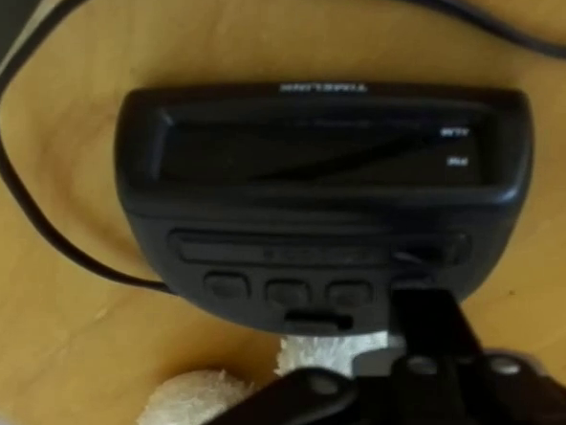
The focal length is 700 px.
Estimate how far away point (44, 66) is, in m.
0.18
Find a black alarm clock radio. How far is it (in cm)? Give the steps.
Pixel: (293, 212)
Edges: (122, 209), (521, 209)
Apparent size = 521 − 122 = 399 px
True size ≈ 9.2 cm
Depth = focal length × true size / apparent size = 700 × 9.2 / 399 = 16.1 cm
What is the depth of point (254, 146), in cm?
16.2
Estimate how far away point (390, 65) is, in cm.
17.6
